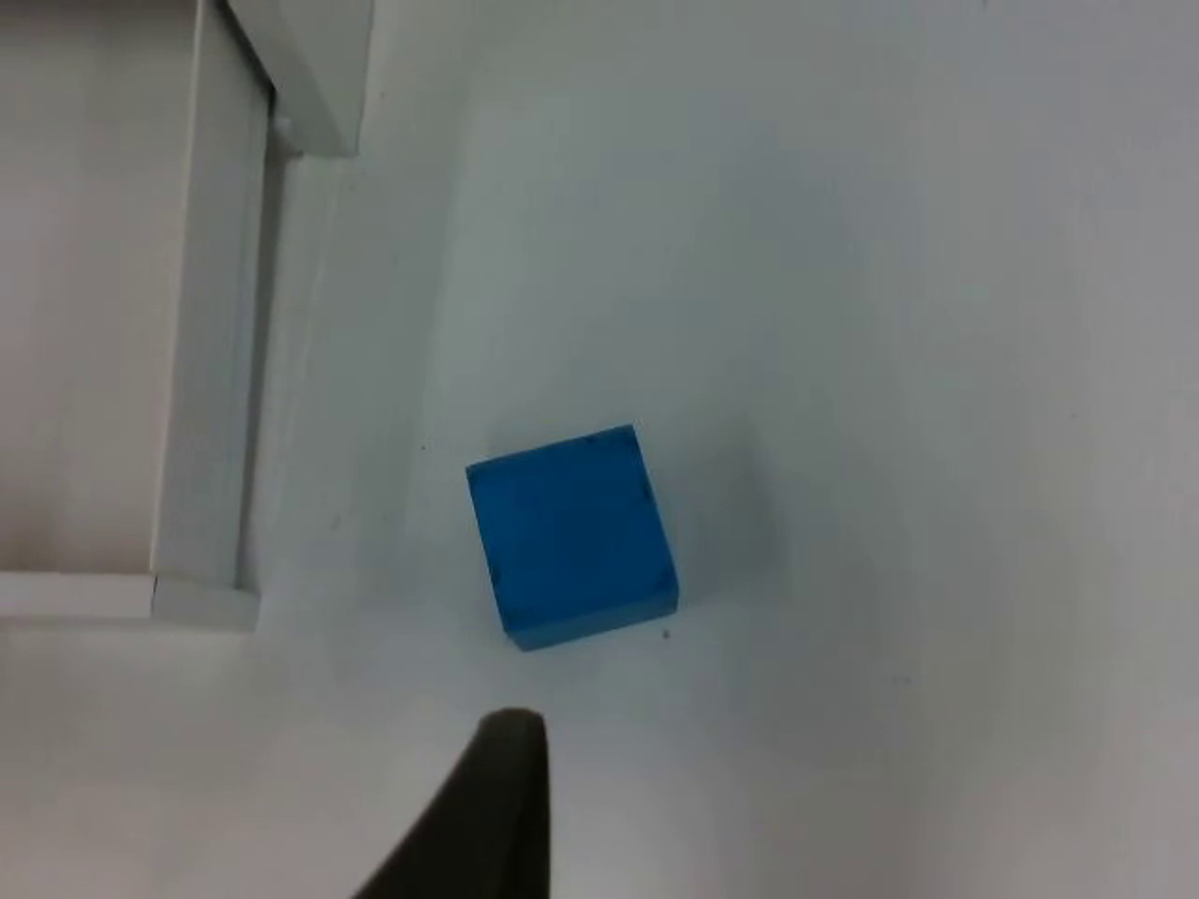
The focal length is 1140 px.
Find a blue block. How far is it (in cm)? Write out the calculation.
Position in the image: (572, 534)
Edges: (487, 561), (658, 517)
Size in pixels = √((658 − 487)² + (561 − 517)²) = 177 px
Actual size ≈ 4.8 cm
Distance from the camera = focal length × actual size / size in pixels = 1140 × 4.8 / 177 = 30.9 cm
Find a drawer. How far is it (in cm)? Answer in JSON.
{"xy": [135, 102], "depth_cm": 38.6}
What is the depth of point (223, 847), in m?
0.340
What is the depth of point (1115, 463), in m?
0.356
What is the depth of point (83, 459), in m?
0.377
